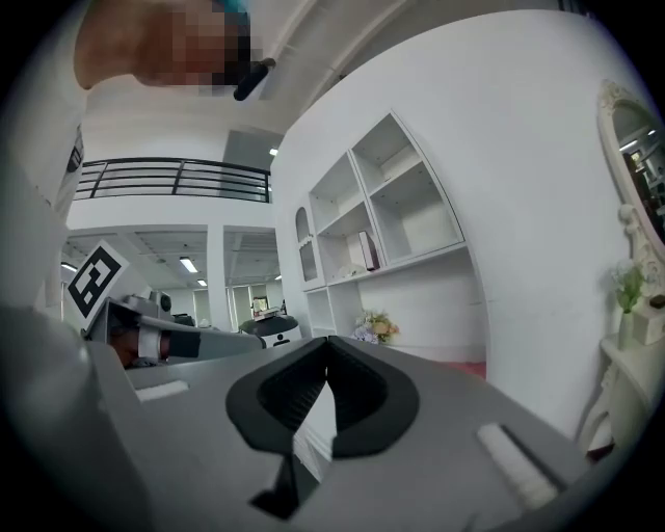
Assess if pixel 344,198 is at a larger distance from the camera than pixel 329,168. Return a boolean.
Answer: True
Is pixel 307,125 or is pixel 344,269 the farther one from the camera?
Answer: Pixel 307,125.
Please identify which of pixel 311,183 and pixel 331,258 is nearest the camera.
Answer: Pixel 331,258.
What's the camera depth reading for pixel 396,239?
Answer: 67.1 centimetres.
